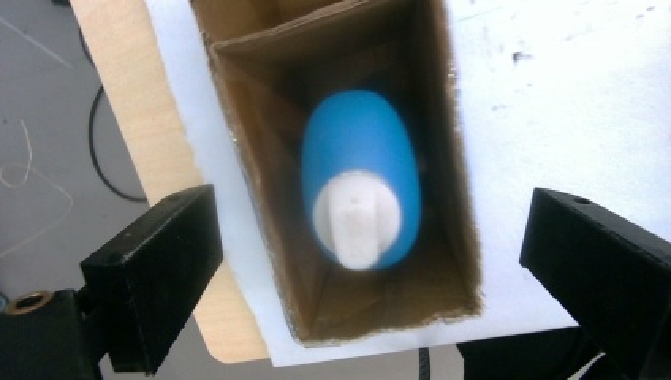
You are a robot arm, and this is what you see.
is the camera less than 60 cm away from the surface at <24, 95>
no

Please report the distance between the lens and the blue bottle at pixel <360, 190>. Answer in centimetres.
12.1 cm

Determine the additional camera distance of the surface at <176, 184> over the surface at <291, 113>. Answer in centimetres.
11.5 cm

Of the surface at <64, 114> and the surface at <491, 273>, which lies nearer to the camera?
the surface at <491, 273>

Of the surface at <632, 22> and the surface at <352, 125>, which has the smaller depth?
the surface at <352, 125>

